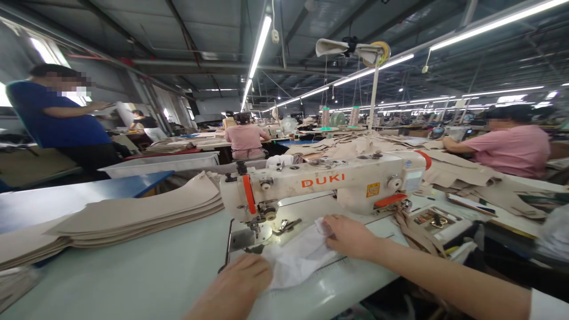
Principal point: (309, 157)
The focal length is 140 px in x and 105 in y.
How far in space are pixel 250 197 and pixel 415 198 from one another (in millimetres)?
542

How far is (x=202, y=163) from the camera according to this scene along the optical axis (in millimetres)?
1171

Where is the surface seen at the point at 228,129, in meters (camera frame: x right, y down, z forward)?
(-0.912, -0.419, 1.606)

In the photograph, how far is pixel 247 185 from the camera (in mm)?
236

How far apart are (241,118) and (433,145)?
191.8cm

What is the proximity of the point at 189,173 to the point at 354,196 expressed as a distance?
1182mm

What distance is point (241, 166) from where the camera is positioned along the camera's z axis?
0.294 meters

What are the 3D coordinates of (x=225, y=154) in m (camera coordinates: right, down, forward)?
(-1.179, -0.063, 2.006)

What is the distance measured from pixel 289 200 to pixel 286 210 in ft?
0.226

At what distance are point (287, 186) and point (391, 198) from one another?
31.0 centimetres

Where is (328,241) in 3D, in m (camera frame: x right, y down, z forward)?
(0.043, 0.244, 0.313)

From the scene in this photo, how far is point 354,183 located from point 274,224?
0.860 feet

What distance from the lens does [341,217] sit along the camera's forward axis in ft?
1.107

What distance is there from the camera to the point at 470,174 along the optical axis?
25.36 inches

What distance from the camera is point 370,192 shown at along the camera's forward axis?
0.395 meters

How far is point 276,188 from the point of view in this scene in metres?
0.287

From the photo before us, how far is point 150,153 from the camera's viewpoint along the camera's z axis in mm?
1557

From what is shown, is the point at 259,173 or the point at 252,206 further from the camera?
the point at 259,173

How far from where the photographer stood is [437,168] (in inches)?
27.69
